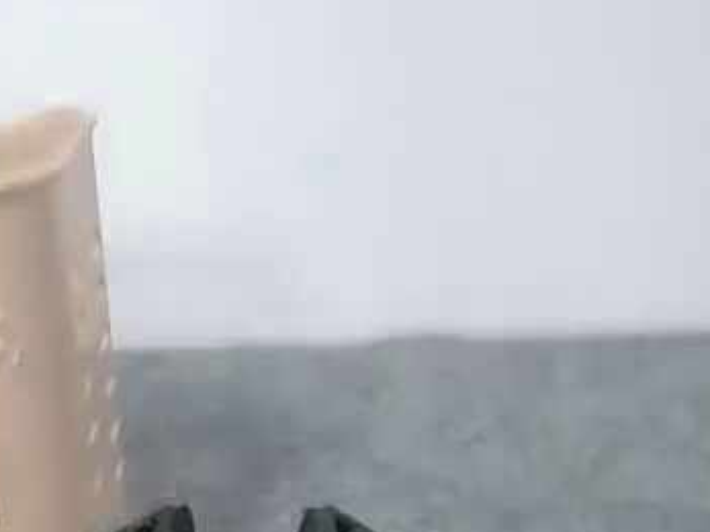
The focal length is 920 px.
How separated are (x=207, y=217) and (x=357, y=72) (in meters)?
0.102

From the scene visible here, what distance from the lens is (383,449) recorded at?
1.288 feet

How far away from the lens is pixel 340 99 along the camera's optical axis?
448 millimetres

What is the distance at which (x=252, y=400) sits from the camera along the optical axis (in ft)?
1.402

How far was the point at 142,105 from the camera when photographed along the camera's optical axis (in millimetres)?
439

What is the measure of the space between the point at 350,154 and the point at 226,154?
0.061 m

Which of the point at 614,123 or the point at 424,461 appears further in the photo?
the point at 614,123

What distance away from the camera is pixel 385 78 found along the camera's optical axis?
0.446m

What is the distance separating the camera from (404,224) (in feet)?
1.568

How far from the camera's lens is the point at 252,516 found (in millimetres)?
350

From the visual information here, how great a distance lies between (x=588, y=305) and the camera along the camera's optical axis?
0.507 meters

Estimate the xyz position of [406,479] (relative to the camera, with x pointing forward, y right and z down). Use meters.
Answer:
(0.373, 0.021, 0.087)

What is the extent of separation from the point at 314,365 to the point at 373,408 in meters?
0.049

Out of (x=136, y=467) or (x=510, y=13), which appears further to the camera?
(x=510, y=13)

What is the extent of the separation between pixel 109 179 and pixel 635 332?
0.278 m

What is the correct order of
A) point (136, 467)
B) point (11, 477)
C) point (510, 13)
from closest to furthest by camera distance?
point (11, 477) < point (136, 467) < point (510, 13)

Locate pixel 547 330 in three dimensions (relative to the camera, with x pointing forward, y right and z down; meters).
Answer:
(0.502, 0.102, 0.035)

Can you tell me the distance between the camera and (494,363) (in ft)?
1.515

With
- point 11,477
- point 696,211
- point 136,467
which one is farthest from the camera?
point 696,211

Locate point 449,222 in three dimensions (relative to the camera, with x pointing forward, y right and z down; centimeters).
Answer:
(48.0, 4.7, -2.2)

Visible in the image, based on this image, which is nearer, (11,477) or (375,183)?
(11,477)

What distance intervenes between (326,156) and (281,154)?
0.072 ft

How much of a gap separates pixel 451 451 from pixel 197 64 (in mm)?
211
